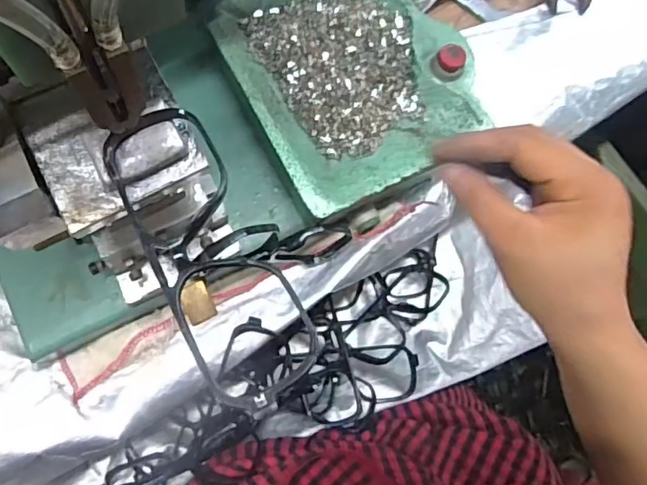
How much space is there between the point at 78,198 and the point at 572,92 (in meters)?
0.47

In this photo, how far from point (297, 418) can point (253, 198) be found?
0.743 ft

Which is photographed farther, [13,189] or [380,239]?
[380,239]

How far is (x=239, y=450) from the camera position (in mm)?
463

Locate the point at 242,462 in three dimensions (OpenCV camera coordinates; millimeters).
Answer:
(-69, 178, 445)

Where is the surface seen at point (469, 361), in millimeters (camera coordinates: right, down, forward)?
(143, 119, 594)

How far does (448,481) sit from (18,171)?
42.9 cm

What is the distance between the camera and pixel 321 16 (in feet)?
1.34

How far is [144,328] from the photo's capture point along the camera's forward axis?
390mm

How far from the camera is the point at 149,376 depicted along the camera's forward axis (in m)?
0.40

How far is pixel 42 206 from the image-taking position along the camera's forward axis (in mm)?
231

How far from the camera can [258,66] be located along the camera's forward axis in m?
0.40

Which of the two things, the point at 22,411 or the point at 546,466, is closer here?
the point at 22,411

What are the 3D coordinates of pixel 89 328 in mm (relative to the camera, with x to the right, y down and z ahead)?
(-168, 62, 364)

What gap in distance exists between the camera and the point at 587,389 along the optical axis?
328mm

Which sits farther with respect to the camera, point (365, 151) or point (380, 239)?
point (380, 239)

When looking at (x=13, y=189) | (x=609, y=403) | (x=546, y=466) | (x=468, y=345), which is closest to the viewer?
(x=13, y=189)

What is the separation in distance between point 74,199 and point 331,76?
0.23m

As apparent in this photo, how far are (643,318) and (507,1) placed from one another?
4.260ft

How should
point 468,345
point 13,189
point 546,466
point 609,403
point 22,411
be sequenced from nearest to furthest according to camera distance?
point 13,189
point 609,403
point 22,411
point 546,466
point 468,345

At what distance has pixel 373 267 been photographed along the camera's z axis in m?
0.46

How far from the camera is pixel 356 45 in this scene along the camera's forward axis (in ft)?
1.34

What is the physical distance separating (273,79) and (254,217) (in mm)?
107
